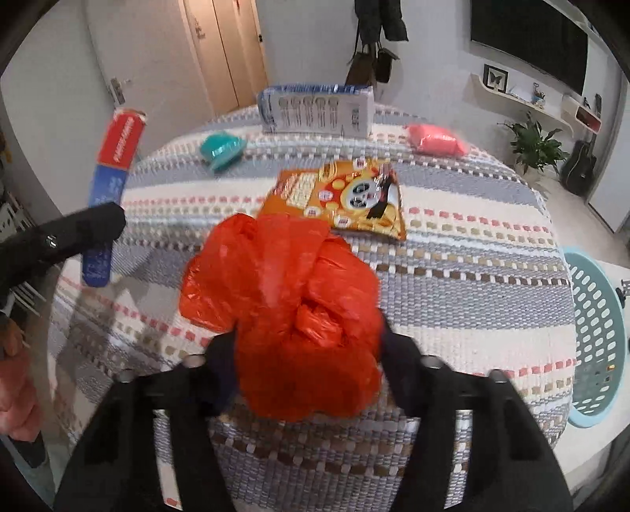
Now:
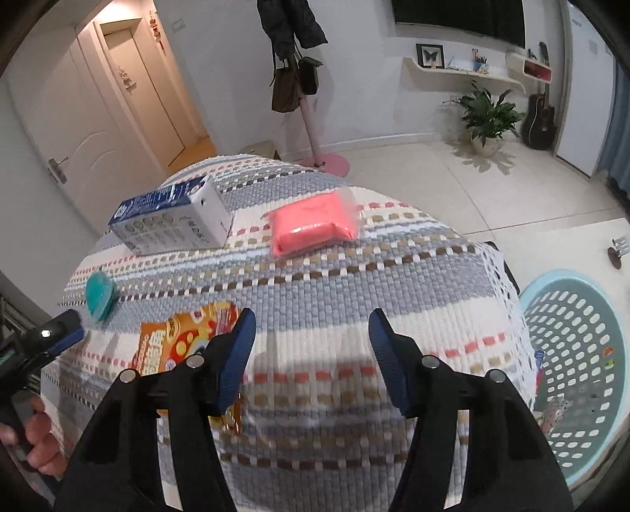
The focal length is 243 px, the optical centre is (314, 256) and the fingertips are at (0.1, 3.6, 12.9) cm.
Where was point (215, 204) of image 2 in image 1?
[372, 107]
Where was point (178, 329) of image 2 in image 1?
[334, 172]
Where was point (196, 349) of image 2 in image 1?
[356, 185]
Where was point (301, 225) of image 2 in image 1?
[438, 135]
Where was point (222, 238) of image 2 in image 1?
[367, 133]
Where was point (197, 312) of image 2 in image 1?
[359, 161]
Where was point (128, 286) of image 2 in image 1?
[255, 149]
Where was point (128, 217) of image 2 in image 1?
[288, 92]
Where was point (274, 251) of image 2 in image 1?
[419, 144]
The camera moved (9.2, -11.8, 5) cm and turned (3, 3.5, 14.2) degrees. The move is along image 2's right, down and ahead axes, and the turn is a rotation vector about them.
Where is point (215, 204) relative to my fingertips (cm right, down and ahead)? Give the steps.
Same point in image 1: (372, 107)
Lens distortion: too large to triangulate
Depth ≈ 18.7 cm
Right of the camera ≈ -8.1 cm
Down from the camera ≈ -4.3 cm
Offset = (right, down, depth) - fingertips = (-8.1, -4.3, 18.7) - (0.1, 3.6, 12.9) = (-8.2, -7.9, 5.8) cm
Is that point where the fingertips would close? no
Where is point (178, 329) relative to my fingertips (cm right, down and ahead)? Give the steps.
Same point in image 1: (334, 172)
Lens distortion: too large to triangulate
Depth ≈ 15.4 cm
Right of the camera ≈ -10.1 cm
Down from the camera ≈ 5.4 cm
Offset = (right, down, depth) - fingertips = (-10.1, 5.4, 15.4) - (0.1, 3.6, 12.9) = (-10.2, 1.8, 2.5) cm
Is that point where the fingertips would close? no
